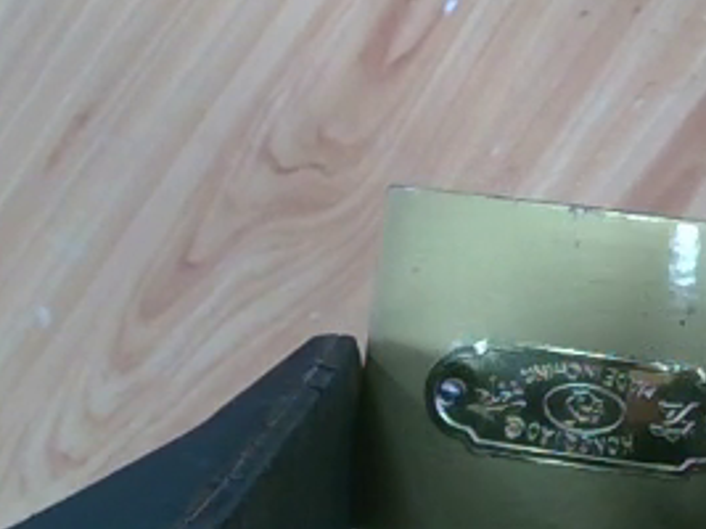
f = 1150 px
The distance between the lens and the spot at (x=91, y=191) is 15.1 inches.
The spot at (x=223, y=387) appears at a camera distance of 13.5 inches.
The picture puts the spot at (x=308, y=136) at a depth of 13.4 inches.
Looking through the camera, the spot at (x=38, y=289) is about 15.3 inches away.
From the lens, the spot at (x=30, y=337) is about 15.2 inches away.
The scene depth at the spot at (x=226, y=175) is 13.9 inches.
